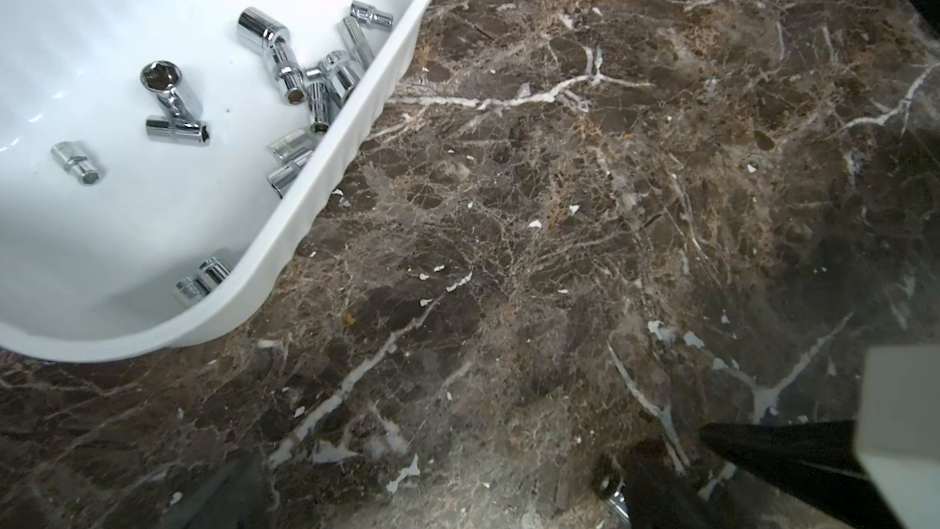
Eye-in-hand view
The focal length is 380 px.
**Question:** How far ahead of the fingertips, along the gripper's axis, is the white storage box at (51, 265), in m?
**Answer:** 0.088

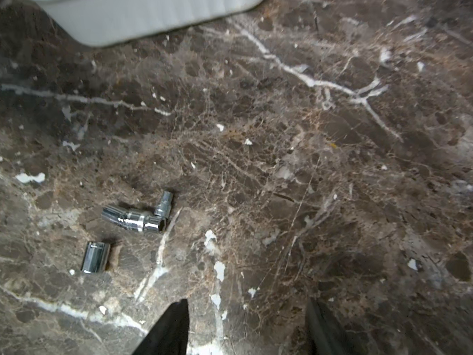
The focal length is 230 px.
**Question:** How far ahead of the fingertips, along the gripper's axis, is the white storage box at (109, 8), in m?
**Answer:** 0.176

